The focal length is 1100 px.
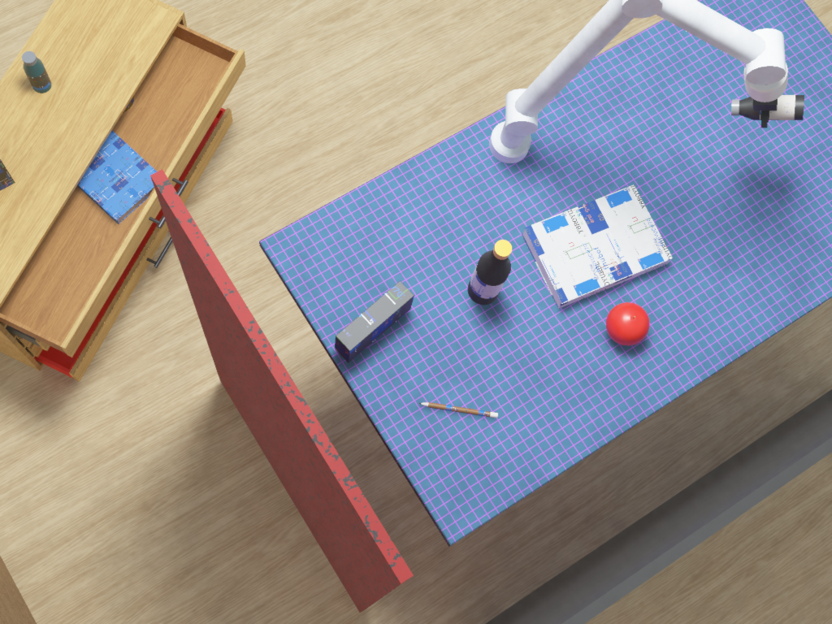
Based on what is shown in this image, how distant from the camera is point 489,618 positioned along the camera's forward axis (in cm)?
274.8

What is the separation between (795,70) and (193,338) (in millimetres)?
1602

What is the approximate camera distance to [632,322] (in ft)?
6.655

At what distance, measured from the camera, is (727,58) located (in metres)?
2.298

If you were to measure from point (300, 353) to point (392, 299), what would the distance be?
962 mm

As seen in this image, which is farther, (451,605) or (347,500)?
(451,605)

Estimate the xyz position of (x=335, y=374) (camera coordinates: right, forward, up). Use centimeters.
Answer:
(-21.2, 289.4, -16.5)

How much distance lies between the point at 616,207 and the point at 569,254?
5.50 inches

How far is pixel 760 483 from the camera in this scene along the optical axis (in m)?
1.911

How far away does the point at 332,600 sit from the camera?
2727mm

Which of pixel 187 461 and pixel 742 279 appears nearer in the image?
pixel 742 279

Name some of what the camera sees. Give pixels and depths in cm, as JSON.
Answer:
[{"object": "book", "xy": [595, 246], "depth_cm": 211.0}, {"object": "pen", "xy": [461, 409], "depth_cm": 201.8}]

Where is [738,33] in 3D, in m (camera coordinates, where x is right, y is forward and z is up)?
(0.499, 1.701, 0.430)

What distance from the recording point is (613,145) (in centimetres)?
221.5

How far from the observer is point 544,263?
209.0 centimetres

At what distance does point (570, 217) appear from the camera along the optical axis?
2123 millimetres

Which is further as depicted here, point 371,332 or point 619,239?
point 619,239

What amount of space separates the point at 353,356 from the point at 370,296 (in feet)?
0.419
